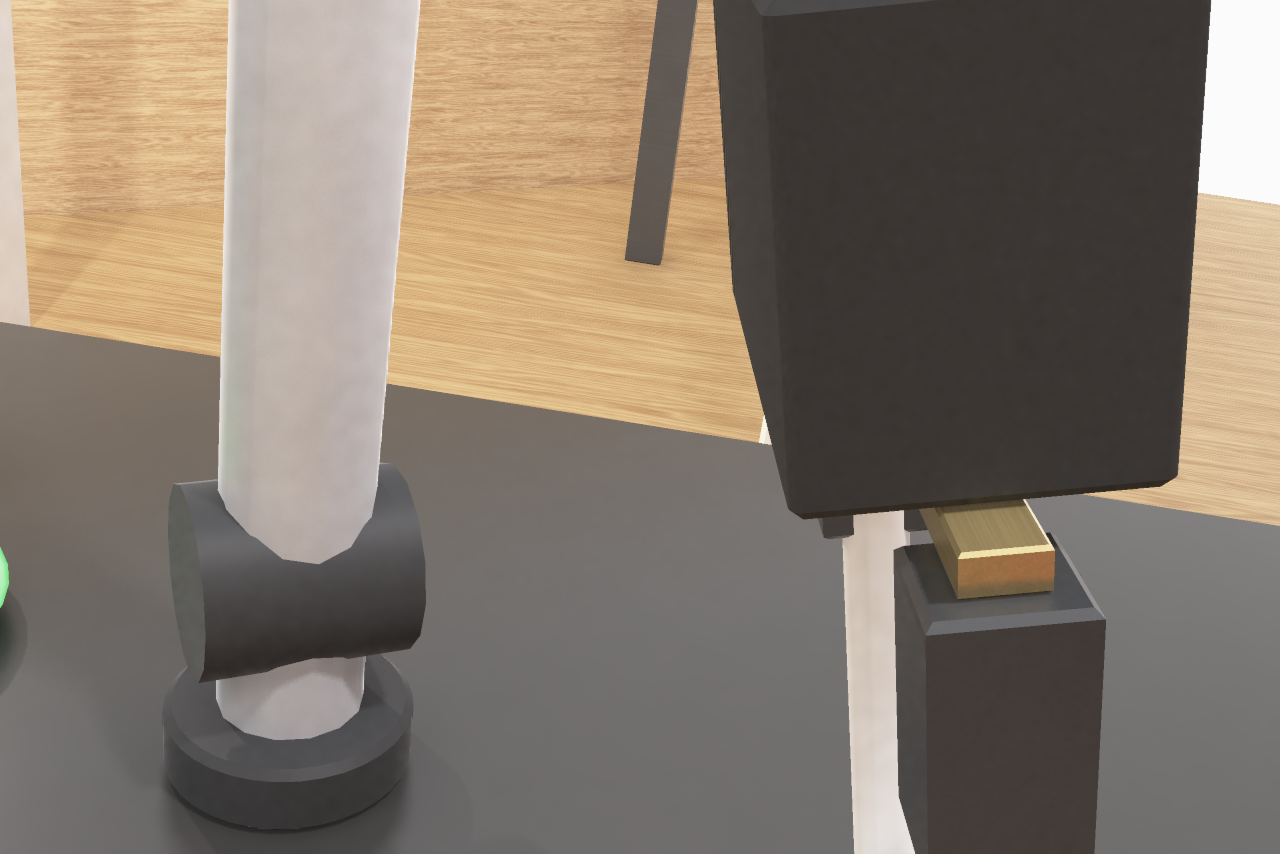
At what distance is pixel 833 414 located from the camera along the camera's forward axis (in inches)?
6.20

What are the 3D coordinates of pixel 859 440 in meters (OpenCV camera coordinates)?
(0.024, 0.001, 0.159)

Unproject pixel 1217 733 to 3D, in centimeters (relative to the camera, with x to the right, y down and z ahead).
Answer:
(33.1, 17.6, 82.4)

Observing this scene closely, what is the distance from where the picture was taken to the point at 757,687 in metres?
0.808

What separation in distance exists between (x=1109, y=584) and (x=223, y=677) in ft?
1.963

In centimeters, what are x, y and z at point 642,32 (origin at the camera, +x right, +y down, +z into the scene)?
(0.7, -111.6, 407.1)

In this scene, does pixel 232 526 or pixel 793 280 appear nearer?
pixel 793 280

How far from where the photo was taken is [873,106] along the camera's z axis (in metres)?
0.144

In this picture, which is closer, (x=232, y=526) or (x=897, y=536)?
(x=897, y=536)

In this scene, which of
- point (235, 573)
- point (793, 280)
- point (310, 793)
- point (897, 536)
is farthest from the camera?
point (310, 793)

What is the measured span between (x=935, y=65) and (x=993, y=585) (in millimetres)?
56

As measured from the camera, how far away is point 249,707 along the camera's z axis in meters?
0.657

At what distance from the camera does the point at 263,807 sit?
25.53 inches

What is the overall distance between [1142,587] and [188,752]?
62.9 cm

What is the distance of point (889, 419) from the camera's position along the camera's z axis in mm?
158

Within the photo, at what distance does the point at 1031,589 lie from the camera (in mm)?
156

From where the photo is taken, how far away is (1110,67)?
143mm

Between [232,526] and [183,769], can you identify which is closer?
[232,526]

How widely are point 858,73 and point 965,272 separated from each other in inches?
0.95

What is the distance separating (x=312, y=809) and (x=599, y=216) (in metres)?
3.368

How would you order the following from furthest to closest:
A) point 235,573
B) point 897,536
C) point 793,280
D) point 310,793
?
1. point 310,793
2. point 235,573
3. point 897,536
4. point 793,280

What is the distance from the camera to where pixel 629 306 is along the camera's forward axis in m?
3.343

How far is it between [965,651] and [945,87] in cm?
5.9
